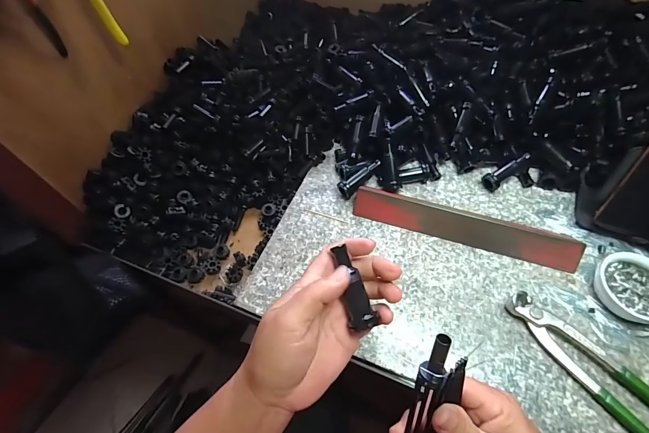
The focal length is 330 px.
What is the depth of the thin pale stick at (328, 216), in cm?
42.8
